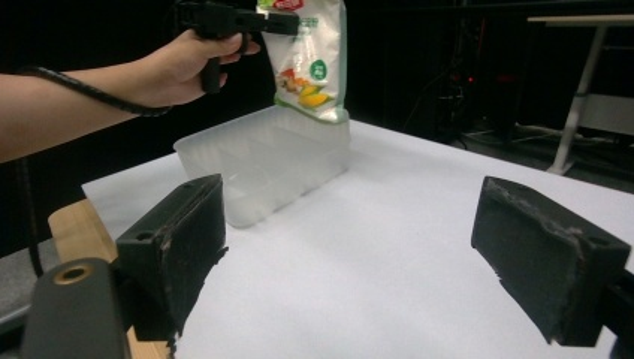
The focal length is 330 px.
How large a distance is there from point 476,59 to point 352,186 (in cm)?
187.8

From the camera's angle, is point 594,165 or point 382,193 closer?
point 382,193

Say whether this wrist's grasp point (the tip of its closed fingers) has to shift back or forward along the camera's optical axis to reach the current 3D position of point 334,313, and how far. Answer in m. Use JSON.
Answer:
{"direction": "forward", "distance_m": 0.186}

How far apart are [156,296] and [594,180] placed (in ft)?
6.500

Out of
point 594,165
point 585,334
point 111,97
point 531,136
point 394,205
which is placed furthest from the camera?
point 531,136

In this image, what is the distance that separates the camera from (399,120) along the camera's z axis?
71.57 inches

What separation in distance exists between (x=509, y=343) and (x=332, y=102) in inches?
12.28

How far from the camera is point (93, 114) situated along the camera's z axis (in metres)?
0.359

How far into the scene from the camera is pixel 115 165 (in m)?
1.232

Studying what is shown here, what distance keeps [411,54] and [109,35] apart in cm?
129.9

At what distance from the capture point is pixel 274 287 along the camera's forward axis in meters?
0.331

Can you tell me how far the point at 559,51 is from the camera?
174.8 centimetres

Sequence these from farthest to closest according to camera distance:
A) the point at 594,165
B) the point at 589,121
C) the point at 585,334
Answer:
the point at 594,165 > the point at 589,121 > the point at 585,334

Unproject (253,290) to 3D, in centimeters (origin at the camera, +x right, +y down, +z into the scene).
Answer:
(-6.4, 11.4, 33.0)

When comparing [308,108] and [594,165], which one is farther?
[594,165]

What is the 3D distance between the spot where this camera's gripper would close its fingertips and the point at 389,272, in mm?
248

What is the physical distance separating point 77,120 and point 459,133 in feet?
6.787

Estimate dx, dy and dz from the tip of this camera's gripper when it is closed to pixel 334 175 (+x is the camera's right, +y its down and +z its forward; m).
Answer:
(0.018, -0.012, 0.390)

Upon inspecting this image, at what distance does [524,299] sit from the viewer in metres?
0.078

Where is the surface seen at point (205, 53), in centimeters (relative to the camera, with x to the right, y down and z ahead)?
(-13.3, -15.2, 39.0)

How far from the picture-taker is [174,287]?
69 millimetres

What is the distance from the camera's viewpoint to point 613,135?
5.833 feet

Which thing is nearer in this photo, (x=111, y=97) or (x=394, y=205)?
(x=111, y=97)

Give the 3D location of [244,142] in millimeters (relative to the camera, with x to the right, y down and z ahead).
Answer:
(-115, -58, 521)

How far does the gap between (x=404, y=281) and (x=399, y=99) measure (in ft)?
5.184

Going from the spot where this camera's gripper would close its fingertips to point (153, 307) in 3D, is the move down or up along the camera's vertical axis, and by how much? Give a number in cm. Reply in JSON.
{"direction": "down", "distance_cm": 2.0}

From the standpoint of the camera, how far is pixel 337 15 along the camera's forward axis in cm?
37.9
